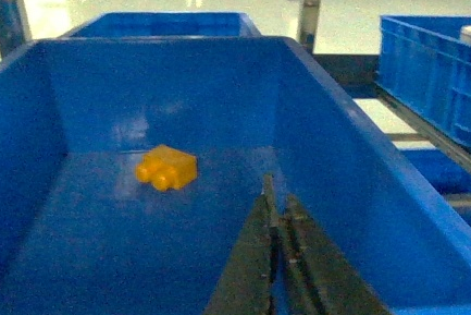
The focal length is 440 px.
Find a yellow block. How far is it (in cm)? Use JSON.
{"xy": [166, 167], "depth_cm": 55.8}
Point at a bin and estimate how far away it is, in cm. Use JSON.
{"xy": [42, 203], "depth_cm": 53.0}
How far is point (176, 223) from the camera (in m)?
0.502
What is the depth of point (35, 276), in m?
0.427
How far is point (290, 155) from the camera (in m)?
0.556
